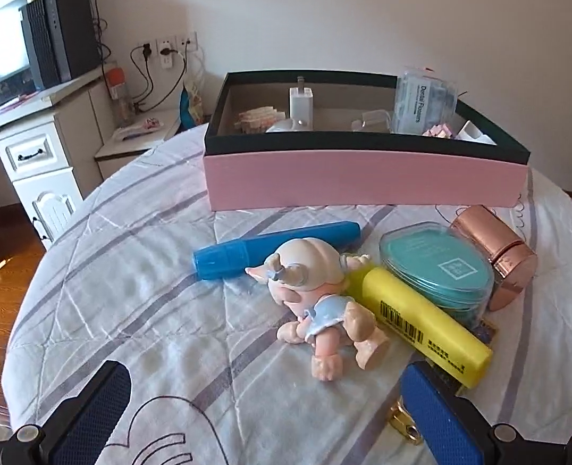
- measured depth of the teal case @ (435,264) (mm): 156
- measured depth of the pink box @ (367,180) (mm): 239
- measured depth of the rose-gold cylinder @ (496,254) (mm): 158
- measured depth of the blue marker @ (253,252) (mm): 181
- measured depth of point (149,229) (mm): 221
- measured depth of the yellow highlighter @ (425,322) (mm): 127
- measured depth of point (266,105) (mm): 414
- point (182,337) camera depth (mm): 153
